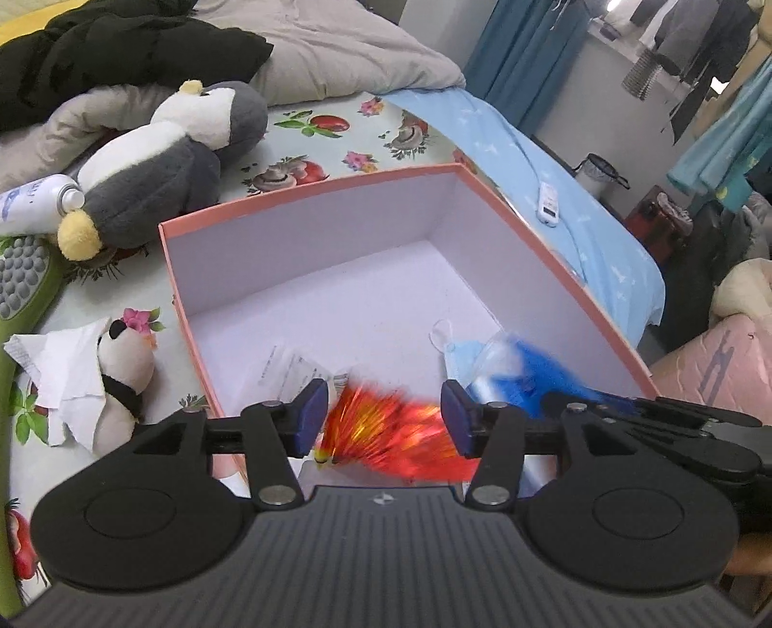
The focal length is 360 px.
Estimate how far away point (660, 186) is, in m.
1.603
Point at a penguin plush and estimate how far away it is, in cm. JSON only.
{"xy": [159, 171], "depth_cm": 28.1}
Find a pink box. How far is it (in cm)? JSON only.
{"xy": [347, 271], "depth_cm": 39.4}
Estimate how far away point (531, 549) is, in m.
0.044
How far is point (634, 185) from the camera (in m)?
1.746
